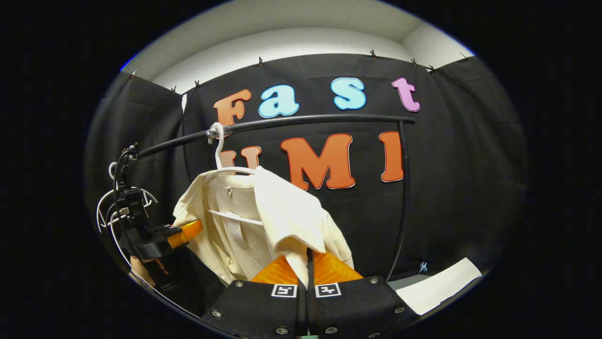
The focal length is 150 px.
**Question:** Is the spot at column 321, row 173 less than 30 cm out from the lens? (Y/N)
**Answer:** N

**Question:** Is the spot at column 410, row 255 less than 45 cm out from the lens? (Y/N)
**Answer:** N

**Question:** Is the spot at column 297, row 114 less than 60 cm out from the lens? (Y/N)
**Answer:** N

